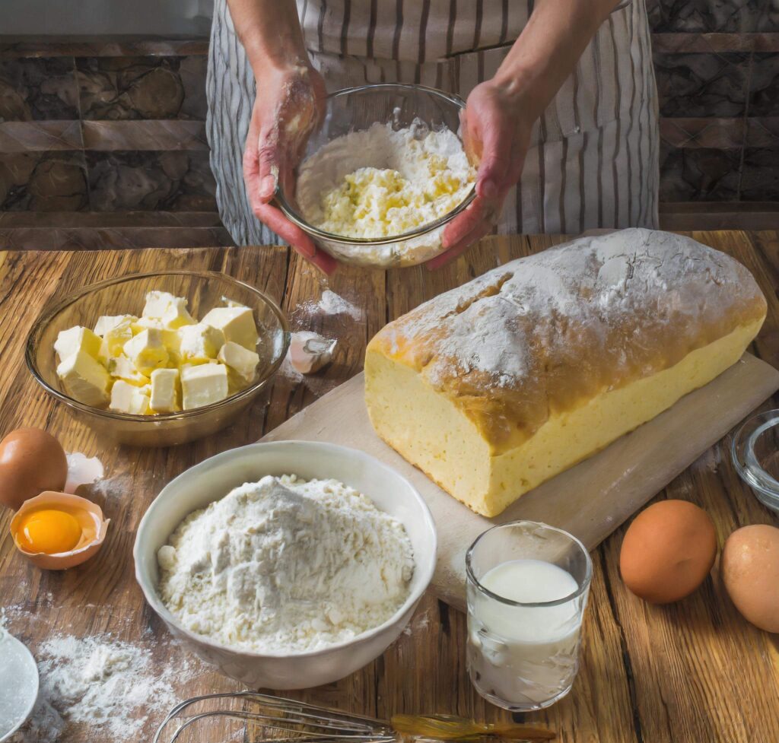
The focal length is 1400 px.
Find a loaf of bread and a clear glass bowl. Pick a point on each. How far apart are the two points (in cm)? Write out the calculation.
Loaf of bread: at (555, 360), depth ≈ 90.3 cm
Clear glass bowl: at (132, 303), depth ≈ 102.0 cm
Gap in the image plane ≈ 29.7 cm
Depth gap = 102.0 − 90.3 = 11.7 cm
Distance = √(gap in the image plane² + depth gap²) = √(29.7² + 11.7²) = 31.9 cm
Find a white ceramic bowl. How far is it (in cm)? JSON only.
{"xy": [303, 466], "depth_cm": 86.1}
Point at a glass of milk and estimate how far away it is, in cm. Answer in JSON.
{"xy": [526, 613], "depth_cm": 76.2}
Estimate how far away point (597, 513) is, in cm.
89.6
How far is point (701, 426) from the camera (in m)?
0.966
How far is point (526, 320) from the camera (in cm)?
91.8
